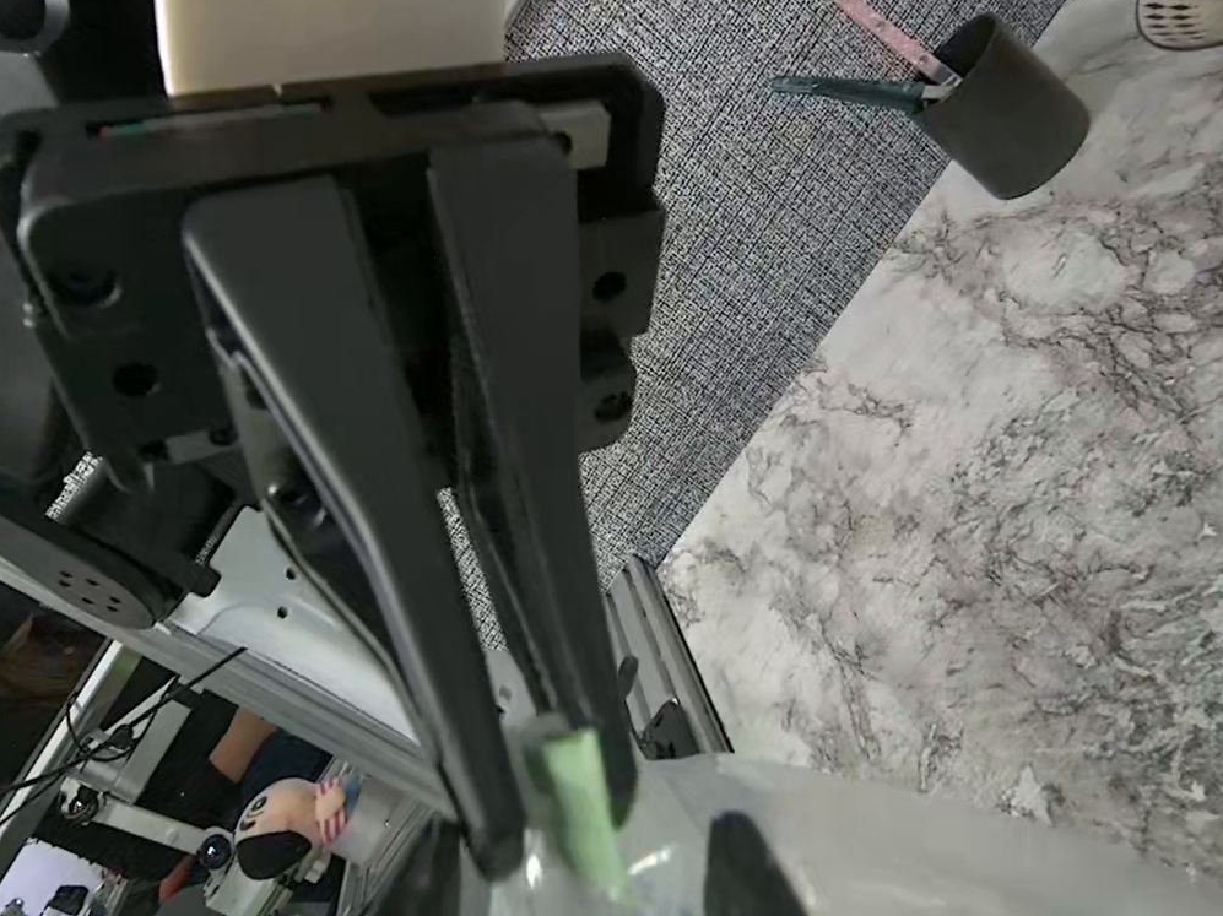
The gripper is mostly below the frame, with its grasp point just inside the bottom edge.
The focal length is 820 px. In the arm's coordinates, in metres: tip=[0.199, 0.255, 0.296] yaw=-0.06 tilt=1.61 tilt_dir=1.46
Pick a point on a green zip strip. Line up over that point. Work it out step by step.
Green zip strip: at (574, 786)
Spot straight below the gripper: (593, 873)
Error right in the picture ≈ 0.008 m (measured parallel to the ground, though from here the point appears left of the landing spot)
Error up in the picture ≈ 0.000 m
Picture right, in the arm's axes = (cos(yaw), sin(yaw)) = (cos(-0.06), sin(-0.06)) = (0.998, -0.060)
Picture up, in the arm's axes = (-sin(yaw), cos(yaw)) = (0.060, 0.998)
Move = error right × picture right + error up × picture up = 0.008 × (0.998, -0.060) + 0.000 × (0.060, 0.998) = (0.008, 0.000) m
Target = tip + move = (0.199, 0.255) + (0.008, 0.000) = (0.207, 0.255) m
Length of the move = √(0.008² + 0.000²) = 0.008 m
Lined up before the move (within 0.02 m)? 0.008 < 0.02, so yes
